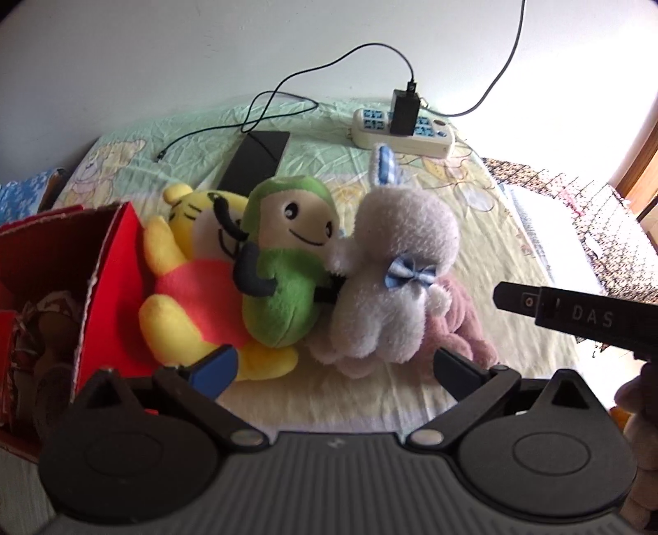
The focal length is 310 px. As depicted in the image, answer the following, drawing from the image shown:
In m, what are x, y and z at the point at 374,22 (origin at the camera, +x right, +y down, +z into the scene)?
(0.064, -0.457, 0.415)

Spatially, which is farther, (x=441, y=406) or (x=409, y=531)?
(x=441, y=406)

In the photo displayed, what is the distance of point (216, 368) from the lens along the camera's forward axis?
0.114m

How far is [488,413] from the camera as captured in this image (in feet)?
0.228

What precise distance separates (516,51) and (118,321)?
0.800 meters

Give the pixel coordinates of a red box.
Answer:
[61, 264]

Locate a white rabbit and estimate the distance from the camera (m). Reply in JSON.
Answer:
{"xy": [391, 289], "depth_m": 0.195}

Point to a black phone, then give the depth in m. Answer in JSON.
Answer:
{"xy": [254, 160], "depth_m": 0.405}

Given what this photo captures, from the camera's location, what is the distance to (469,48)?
1.513 ft

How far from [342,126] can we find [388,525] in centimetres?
54.2

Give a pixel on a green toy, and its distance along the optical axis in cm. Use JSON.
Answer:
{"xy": [283, 284], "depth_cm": 19.3}

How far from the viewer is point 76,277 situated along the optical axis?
0.740 ft

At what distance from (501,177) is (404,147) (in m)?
0.378

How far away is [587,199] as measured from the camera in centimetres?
69.7

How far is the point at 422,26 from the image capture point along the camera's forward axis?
423 mm

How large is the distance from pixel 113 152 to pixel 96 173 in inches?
2.40

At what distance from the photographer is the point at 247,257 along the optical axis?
168 millimetres

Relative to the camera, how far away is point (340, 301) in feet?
0.657

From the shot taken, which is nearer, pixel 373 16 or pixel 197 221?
pixel 197 221

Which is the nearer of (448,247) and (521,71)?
(448,247)

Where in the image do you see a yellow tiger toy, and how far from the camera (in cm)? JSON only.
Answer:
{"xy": [185, 297], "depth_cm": 20.0}

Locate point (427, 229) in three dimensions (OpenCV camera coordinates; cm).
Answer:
(5.5, -2.7, 18.4)
